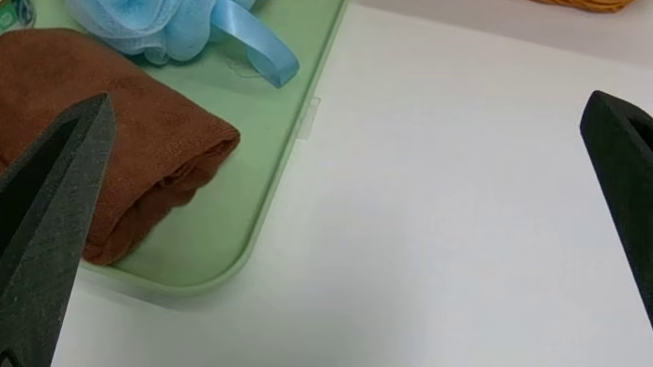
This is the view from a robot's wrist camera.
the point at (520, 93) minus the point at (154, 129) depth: 9.2 cm
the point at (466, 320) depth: 29.0 cm
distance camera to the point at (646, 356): 28.6 cm
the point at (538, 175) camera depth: 33.2 cm
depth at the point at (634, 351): 28.7 cm
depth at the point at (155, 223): 29.6 cm
